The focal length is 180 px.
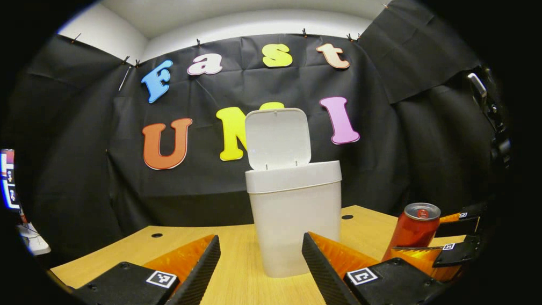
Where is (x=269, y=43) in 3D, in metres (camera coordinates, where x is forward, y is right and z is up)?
(0.952, 0.005, 0.853)

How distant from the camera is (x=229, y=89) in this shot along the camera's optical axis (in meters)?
0.84

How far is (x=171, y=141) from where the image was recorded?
741mm

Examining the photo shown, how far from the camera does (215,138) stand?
0.78 metres

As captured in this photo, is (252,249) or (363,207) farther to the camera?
(363,207)

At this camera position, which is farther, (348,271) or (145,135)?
(145,135)

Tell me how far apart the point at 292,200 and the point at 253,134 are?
25.1 cm

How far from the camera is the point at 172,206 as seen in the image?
0.67 metres

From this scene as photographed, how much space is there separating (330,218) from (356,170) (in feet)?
2.00

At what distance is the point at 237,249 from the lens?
43.3 cm

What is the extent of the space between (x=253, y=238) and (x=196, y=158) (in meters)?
0.47

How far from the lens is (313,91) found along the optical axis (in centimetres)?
88.2

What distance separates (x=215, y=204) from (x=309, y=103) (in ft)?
2.41

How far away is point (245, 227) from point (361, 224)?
47.0 centimetres

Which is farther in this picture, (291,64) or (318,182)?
(291,64)

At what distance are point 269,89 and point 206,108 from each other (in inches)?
13.99

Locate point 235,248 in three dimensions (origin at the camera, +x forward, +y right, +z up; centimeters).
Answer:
(44.4, -10.7, -33.4)

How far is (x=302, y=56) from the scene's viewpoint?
0.94 meters

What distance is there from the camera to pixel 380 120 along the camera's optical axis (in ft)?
2.73

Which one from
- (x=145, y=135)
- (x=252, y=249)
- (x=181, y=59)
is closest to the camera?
(x=252, y=249)

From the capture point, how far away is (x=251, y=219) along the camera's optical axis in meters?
0.71

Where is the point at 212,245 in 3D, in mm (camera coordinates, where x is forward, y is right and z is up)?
(114, -47, -85)

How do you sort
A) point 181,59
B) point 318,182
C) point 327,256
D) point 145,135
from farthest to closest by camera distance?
point 181,59 > point 145,135 > point 318,182 > point 327,256
